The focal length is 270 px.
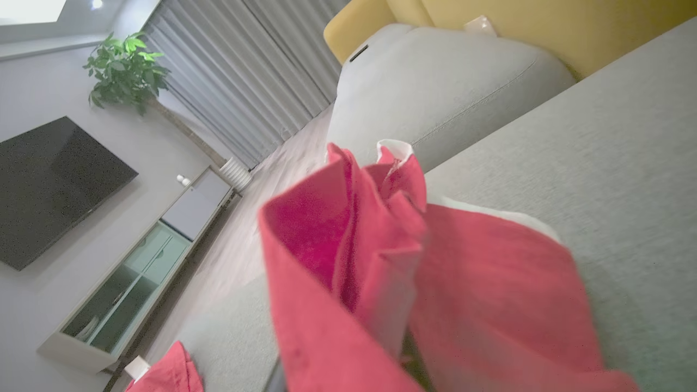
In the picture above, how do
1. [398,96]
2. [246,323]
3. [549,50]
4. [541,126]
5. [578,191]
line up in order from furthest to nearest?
[398,96] > [549,50] > [246,323] > [541,126] > [578,191]

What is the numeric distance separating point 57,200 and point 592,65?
2887 millimetres

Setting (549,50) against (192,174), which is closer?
(549,50)

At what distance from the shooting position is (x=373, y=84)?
0.918 meters

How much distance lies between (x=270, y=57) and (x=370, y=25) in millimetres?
1522

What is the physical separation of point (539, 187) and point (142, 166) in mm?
3376

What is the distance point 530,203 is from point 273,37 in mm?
3784

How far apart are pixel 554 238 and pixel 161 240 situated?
2.557 m

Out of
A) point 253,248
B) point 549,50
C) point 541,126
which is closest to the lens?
point 541,126

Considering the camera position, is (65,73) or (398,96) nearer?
(398,96)

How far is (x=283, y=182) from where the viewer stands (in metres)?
2.365

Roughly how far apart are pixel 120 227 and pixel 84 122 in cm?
108.3

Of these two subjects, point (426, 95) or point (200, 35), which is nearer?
point (426, 95)

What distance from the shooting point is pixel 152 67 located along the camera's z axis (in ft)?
9.033

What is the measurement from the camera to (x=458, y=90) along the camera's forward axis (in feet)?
1.645

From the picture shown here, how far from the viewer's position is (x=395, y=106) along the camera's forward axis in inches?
24.24

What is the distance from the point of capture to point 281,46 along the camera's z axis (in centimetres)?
320.4

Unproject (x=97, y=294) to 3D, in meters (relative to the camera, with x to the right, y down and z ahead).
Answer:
(-1.616, 0.493, 1.668)

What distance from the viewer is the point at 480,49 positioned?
0.570 metres

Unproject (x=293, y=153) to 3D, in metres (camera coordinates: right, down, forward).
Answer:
(-0.603, -0.706, 2.939)

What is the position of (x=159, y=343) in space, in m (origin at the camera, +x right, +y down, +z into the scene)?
(-1.229, 0.818, 1.708)

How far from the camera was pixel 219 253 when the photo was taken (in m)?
2.162

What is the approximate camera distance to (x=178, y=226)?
2290 mm
